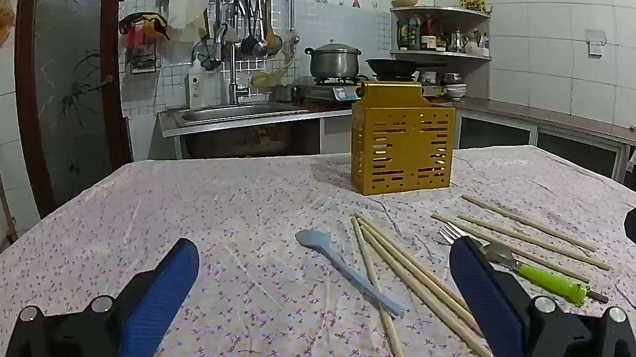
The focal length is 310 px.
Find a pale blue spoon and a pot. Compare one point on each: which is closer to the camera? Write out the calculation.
Pale blue spoon: pixel (312, 238), depth ≈ 32.5 cm
Pot: pixel (332, 60), depth ≈ 142.1 cm
Compare the depths: 32.5 < 142.1
Closer to the camera: pale blue spoon
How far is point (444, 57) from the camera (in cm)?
217.3
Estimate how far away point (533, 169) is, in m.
0.522
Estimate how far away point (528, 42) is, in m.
1.615
